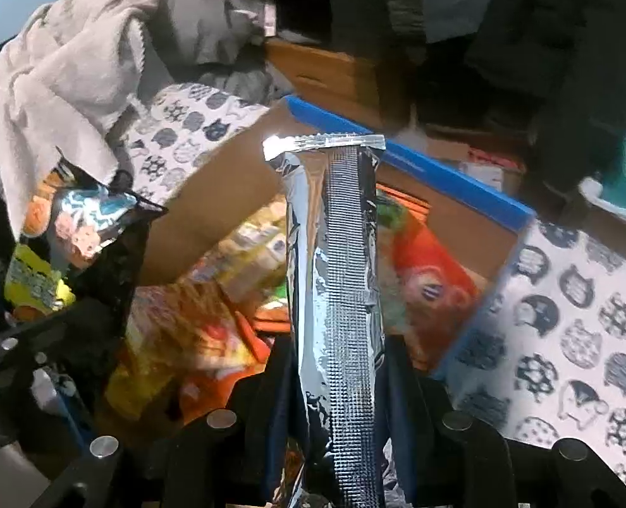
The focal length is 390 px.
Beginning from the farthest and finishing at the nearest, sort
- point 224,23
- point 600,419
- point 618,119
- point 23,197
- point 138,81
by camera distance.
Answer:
1. point 224,23
2. point 138,81
3. point 23,197
4. point 618,119
5. point 600,419

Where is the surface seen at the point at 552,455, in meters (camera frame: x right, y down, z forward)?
(0.051, 0.044, 0.064)

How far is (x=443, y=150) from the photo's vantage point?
28.18 inches

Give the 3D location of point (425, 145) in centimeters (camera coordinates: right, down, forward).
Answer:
(23.2, -22.6, 76.6)

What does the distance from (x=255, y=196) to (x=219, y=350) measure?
16.4 centimetres

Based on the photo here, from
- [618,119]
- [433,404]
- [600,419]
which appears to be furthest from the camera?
[618,119]

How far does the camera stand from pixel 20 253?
0.151m

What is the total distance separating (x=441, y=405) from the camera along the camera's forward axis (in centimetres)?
8.3

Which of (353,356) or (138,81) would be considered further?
(138,81)

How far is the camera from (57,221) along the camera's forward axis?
0.147 m

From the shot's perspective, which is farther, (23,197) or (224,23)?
(224,23)

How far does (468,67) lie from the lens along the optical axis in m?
0.508

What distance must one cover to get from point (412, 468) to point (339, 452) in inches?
1.24

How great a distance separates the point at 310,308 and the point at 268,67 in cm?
93.0

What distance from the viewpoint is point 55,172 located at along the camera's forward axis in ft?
0.525

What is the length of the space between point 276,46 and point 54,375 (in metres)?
0.912

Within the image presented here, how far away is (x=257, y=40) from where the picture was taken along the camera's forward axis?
840 mm

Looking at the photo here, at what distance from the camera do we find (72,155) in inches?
16.56

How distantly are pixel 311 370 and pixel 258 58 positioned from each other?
942mm

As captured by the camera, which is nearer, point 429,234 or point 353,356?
point 353,356

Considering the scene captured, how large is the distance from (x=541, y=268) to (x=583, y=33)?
23.9cm

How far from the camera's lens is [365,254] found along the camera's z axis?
0.116m

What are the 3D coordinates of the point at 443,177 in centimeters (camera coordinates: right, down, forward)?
(8.6, -5.1, 24.4)
